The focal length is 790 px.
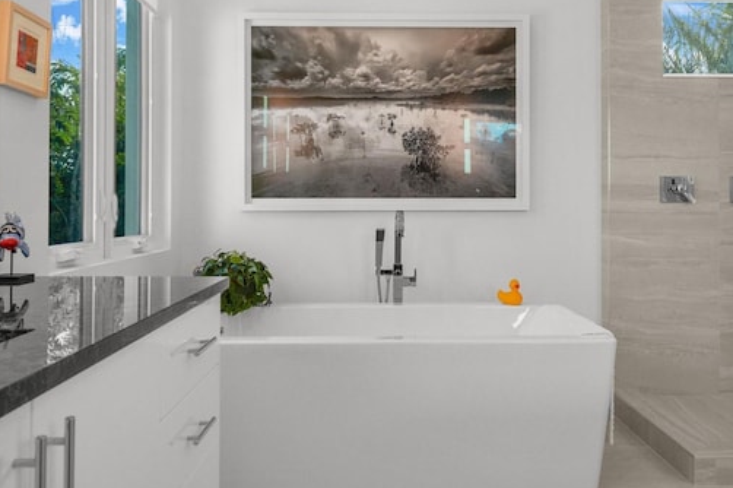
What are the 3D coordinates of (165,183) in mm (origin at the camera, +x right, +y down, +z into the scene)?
(-953, -288, 3785)

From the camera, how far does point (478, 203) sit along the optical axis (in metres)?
3.89

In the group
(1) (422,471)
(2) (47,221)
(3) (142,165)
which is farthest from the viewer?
(3) (142,165)

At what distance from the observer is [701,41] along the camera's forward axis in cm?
403

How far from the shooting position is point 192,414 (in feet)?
5.55

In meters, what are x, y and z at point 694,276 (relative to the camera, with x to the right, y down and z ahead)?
(1.62, 0.16, 3.89)

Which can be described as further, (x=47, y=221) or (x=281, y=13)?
(x=281, y=13)

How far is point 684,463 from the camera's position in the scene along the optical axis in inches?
121

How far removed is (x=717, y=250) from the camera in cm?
389

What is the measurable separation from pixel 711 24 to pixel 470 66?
51.8 inches

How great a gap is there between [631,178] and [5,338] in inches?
130

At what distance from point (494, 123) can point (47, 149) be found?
222cm

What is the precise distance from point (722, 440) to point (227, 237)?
2387mm

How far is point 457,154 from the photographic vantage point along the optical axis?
388 cm

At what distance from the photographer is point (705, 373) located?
12.9ft

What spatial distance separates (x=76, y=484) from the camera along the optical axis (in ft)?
3.41

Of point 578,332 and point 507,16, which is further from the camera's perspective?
point 507,16

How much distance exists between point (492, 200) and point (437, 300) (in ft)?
1.85

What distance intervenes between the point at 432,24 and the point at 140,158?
1.53 metres

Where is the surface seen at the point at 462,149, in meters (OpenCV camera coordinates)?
(0.47, -0.46, 3.88)

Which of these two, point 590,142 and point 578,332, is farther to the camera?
point 590,142

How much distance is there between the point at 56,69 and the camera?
2738 millimetres

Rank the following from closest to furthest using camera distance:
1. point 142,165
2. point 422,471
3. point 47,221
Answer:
point 47,221
point 422,471
point 142,165
